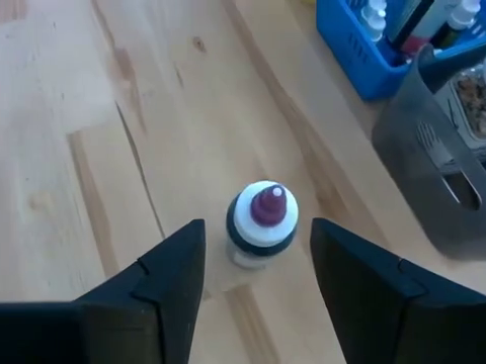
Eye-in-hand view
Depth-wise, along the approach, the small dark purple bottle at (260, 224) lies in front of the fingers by 2.7 centimetres.
